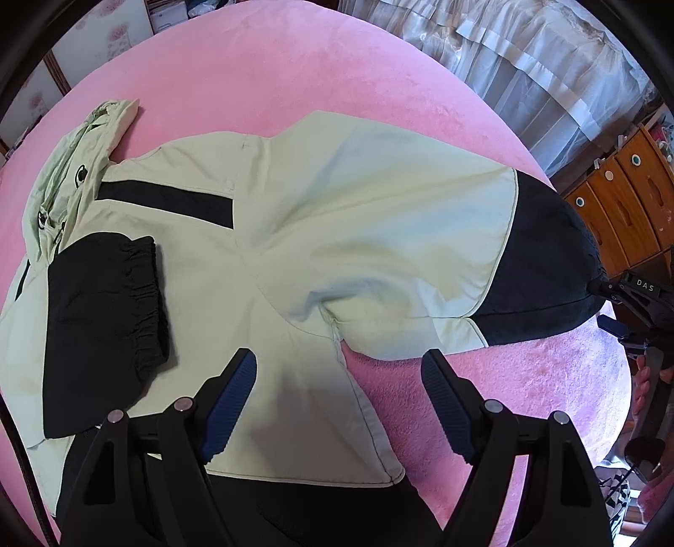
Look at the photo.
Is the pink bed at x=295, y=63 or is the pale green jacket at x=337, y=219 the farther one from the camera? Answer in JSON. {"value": "pink bed"}
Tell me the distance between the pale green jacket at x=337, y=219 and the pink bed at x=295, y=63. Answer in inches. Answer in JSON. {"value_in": 12}
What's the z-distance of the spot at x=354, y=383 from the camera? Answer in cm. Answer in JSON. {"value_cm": 17}
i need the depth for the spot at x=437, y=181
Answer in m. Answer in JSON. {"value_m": 0.20}
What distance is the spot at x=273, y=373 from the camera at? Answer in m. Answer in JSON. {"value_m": 0.16}
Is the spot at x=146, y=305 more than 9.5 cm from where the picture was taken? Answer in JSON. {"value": true}
